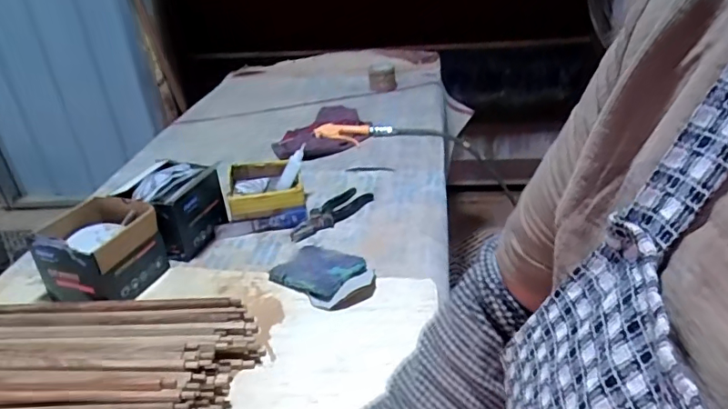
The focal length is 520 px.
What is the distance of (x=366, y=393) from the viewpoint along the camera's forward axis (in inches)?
23.65

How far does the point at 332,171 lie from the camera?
1.073m

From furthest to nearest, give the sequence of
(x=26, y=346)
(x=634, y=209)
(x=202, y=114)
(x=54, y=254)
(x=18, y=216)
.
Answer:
1. (x=18, y=216)
2. (x=202, y=114)
3. (x=54, y=254)
4. (x=26, y=346)
5. (x=634, y=209)

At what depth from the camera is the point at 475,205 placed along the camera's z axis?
212.9 centimetres

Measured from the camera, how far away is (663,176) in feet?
0.663

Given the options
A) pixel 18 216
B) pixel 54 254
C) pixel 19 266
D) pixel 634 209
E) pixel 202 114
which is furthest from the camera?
pixel 18 216

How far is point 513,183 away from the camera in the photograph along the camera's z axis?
2.165 m

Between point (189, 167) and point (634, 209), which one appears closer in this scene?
point (634, 209)

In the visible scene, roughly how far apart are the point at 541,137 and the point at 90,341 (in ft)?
5.453

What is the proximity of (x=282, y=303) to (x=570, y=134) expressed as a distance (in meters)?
0.551

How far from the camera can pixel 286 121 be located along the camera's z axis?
4.660 feet

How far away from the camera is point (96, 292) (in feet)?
2.433

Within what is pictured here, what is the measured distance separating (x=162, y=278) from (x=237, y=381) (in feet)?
0.818

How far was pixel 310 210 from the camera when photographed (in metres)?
0.935

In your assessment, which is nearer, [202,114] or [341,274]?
[341,274]

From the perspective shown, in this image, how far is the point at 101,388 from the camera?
0.567m

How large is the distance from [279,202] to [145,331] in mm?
328

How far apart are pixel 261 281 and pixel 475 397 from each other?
1.659 feet

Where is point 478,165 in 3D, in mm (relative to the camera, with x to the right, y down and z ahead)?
(481, -163, 2175)

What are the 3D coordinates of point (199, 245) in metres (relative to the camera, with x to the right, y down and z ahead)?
(-0.276, 0.070, 0.870)

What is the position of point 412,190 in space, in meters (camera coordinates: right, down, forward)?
(0.094, -0.027, 0.994)

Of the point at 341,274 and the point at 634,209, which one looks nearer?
the point at 634,209

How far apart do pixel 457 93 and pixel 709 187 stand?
2.181m
